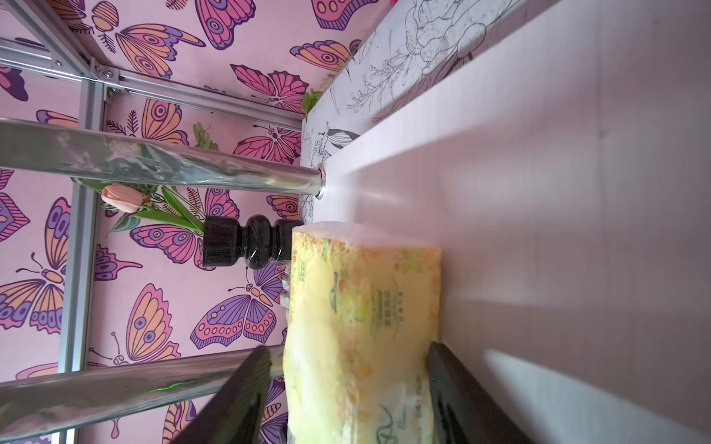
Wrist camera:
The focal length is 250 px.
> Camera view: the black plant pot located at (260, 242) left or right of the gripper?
Left.
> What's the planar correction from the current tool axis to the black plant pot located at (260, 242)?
Left 0.176 meters, down 0.168 meters.
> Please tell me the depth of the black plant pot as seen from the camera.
0.483 meters.
